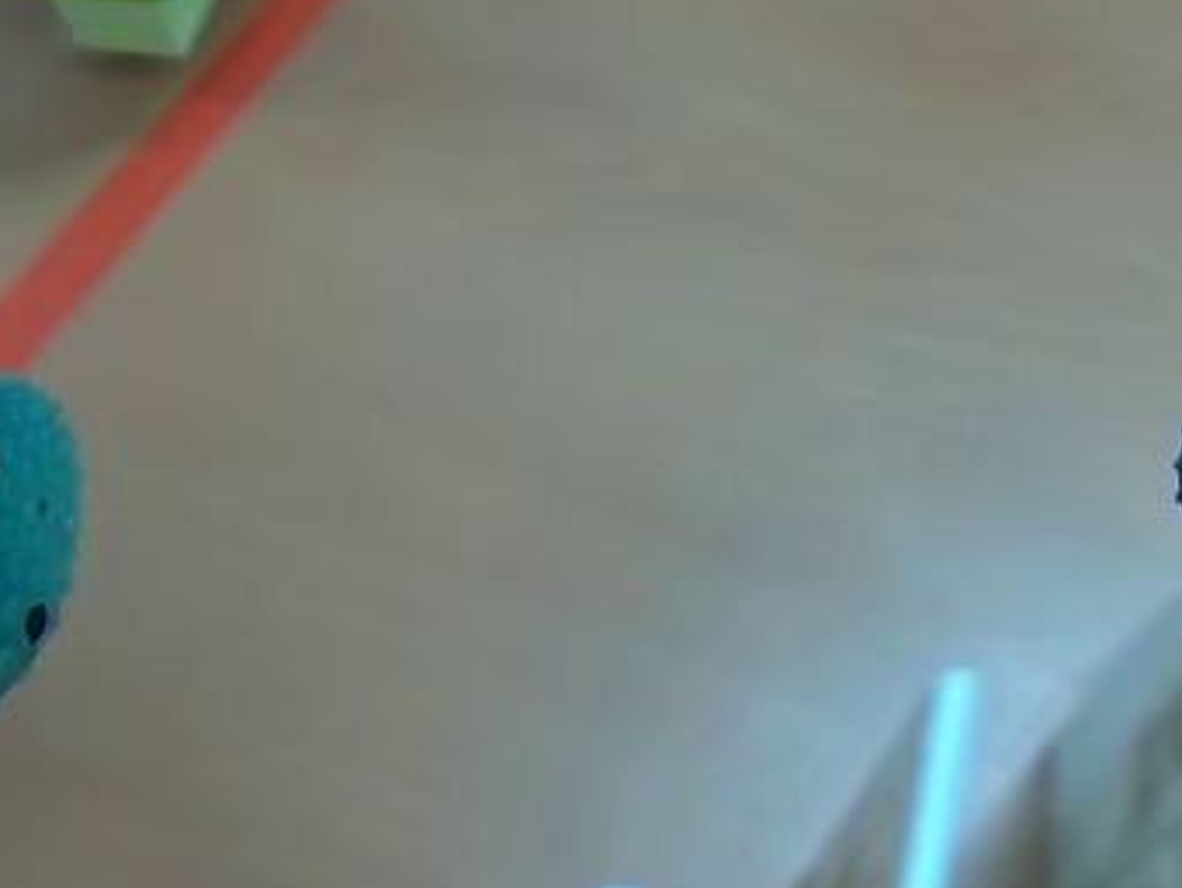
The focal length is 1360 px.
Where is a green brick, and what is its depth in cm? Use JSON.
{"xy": [164, 22], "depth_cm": 38.6}
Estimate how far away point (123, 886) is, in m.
0.28
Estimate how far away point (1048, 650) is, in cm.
35.0
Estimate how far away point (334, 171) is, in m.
0.40
